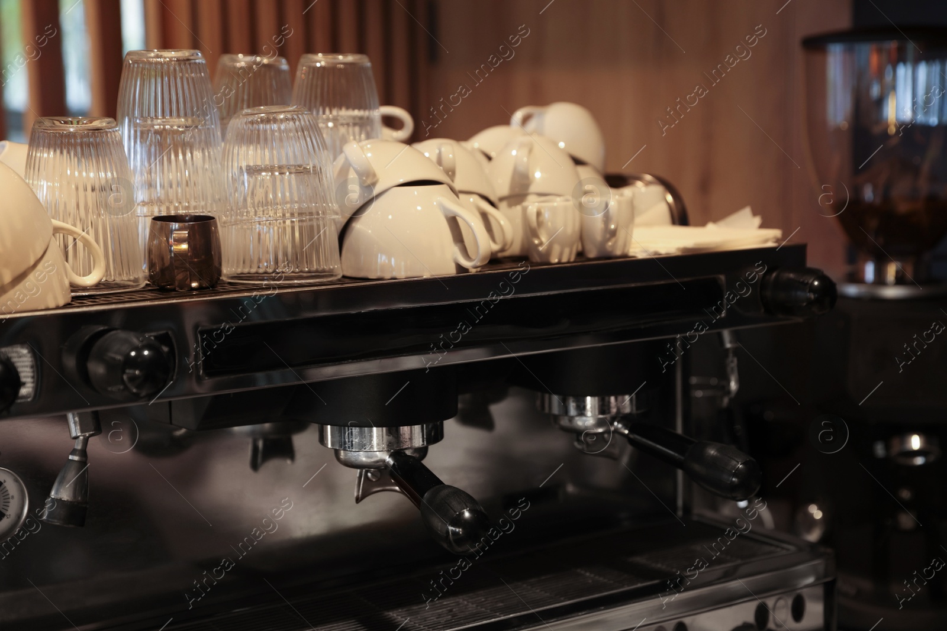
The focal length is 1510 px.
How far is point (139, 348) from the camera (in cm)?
83.4
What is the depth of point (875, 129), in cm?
146.5
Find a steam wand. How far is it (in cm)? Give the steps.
Pixel: (74, 474)
Endpoints: (63, 525), (87, 411)
Apparent span = sqrt((87 - 63)**2 + (525 - 411)**2) = 116 px
Real span ~ 7.0 cm
Depth = focal length * real span / apparent span = 1510 * 7.0 / 116 = 91.1 cm
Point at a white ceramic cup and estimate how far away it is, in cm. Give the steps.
Pixel: (412, 236)
Endpoints: (342, 243), (484, 228)
Apparent span = sqrt((484 - 342)**2 + (243 - 228)**2) = 143 px
Real span ~ 9.3 cm
Depth = focal length * real span / apparent span = 1510 * 9.3 / 143 = 98.2 cm
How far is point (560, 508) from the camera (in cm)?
119.5
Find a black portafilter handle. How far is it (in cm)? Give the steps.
Pixel: (699, 459)
Endpoints: (615, 425), (757, 485)
Apparent span = sqrt((757 - 615)**2 + (485 - 425)**2) = 154 px
Real span ~ 10.5 cm
Depth = focal length * real span / apparent span = 1510 * 10.5 / 154 = 103.0 cm
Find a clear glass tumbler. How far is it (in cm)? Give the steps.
Pixel: (170, 133)
Endpoints: (161, 50), (180, 213)
Apparent span = sqrt((180 - 161)**2 + (213 - 50)**2) = 164 px
Real span ~ 10.6 cm
Depth = focal length * real span / apparent span = 1510 * 10.6 / 164 = 97.6 cm
